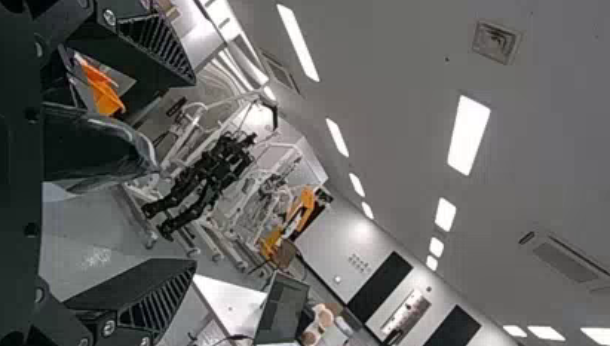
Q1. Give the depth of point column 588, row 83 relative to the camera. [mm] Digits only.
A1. 1776

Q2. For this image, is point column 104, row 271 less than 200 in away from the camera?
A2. yes

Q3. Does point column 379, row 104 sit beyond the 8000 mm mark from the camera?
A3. no

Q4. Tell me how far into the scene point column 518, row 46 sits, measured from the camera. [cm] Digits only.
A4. 192.6

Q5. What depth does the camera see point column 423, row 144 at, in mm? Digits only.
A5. 3791

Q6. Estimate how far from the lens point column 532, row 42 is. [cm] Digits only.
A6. 183.2

